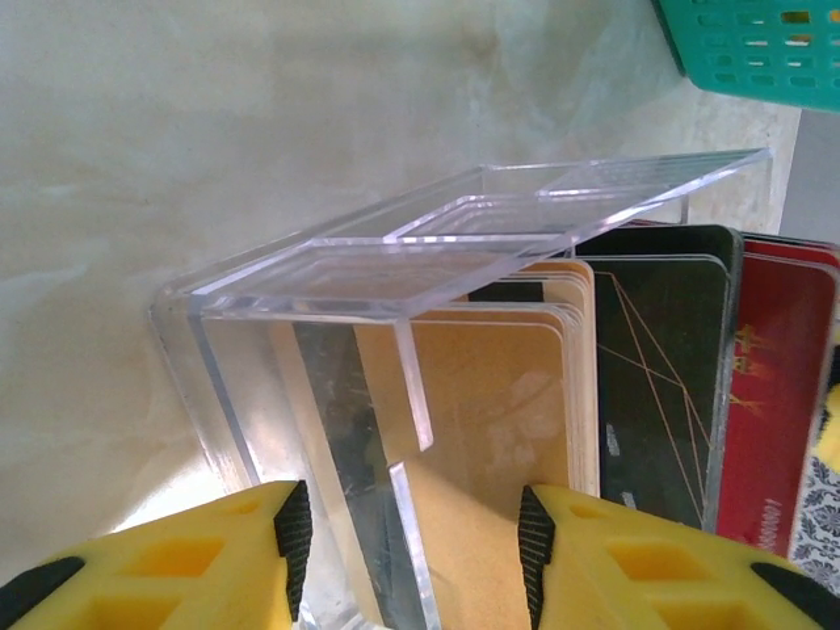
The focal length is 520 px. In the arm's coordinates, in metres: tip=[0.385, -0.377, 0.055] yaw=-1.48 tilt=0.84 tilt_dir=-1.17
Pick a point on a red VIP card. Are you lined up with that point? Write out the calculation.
Red VIP card: pixel (785, 314)
Spot straight below the gripper: (411, 505)
Offset right in the image ≈ 0.069 m
Offset up in the image ≈ 0.032 m
Image right, in the arm's axes = (cos(yaw), sin(yaw)) = (cos(-1.48), sin(-1.48)) = (0.091, -0.996)
Image up, in the arm's axes = (-sin(yaw), cos(yaw)) = (0.996, 0.091)
Move = offset right * image right + offset up * image up = 0.069 * (0.091, -0.996) + 0.032 * (0.996, 0.091) = (0.038, -0.066) m
Target = tip + move = (0.385, -0.377) + (0.038, -0.066) = (0.423, -0.443) m
Length of the move = sqrt(0.038^2 + (-0.066)^2) = 0.076 m
Lined up (within 0.02 m)? 0.076 >= 0.02, so no
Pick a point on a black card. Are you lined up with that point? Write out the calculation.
Black card: pixel (663, 309)
Spot straight below the gripper: (411, 505)
Offset right in the image ≈ 0.042 m
Offset up in the image ≈ 0.034 m
Image right, in the arm's axes = (cos(yaw), sin(yaw)) = (cos(-1.48), sin(-1.48)) = (0.091, -0.996)
Image up, in the arm's axes = (-sin(yaw), cos(yaw)) = (0.996, 0.091)
Move = offset right * image right + offset up * image up = 0.042 * (0.091, -0.996) + 0.034 * (0.996, 0.091) = (0.038, -0.039) m
Target = tip + move = (0.385, -0.377) + (0.038, -0.039) = (0.423, -0.416) m
Length of the move = sqrt(0.038^2 + (-0.039)^2) = 0.054 m
Lined up (within 0.02 m)? 0.054 >= 0.02, so no
